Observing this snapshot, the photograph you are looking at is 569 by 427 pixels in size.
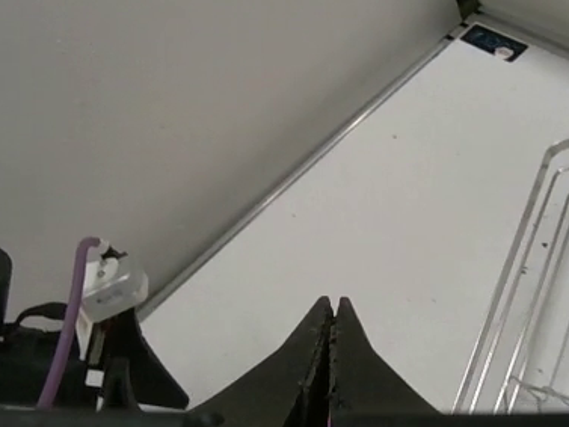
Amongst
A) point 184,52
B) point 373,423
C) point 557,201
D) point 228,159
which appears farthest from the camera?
point 228,159

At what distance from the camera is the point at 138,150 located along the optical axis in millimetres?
818

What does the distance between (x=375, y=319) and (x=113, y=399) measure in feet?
1.003

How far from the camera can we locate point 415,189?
73.0cm

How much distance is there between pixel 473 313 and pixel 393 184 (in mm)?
222

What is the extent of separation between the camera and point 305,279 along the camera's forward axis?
74.2cm

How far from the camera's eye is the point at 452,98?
2.589ft

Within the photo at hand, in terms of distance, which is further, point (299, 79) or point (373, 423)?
point (299, 79)

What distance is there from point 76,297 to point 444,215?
427 millimetres

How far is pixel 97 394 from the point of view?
0.420 metres

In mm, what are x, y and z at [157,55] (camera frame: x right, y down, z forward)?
(-153, -194, 760)

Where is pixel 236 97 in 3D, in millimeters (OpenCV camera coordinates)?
(-64, -160, 840)

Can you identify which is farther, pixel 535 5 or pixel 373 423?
pixel 535 5

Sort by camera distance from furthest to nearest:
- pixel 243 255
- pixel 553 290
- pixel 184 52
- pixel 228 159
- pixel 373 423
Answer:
pixel 228 159
pixel 243 255
pixel 184 52
pixel 553 290
pixel 373 423

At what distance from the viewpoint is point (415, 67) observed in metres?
0.869

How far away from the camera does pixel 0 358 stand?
0.435 m

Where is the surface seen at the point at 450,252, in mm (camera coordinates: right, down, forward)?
(187, 44, 650)

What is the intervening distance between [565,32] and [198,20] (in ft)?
1.530

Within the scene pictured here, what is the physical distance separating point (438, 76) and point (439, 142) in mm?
127

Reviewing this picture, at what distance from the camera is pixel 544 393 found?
0.505 meters

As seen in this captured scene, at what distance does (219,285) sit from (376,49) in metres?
0.422

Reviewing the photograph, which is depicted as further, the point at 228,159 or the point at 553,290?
the point at 228,159

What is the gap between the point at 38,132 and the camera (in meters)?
0.747
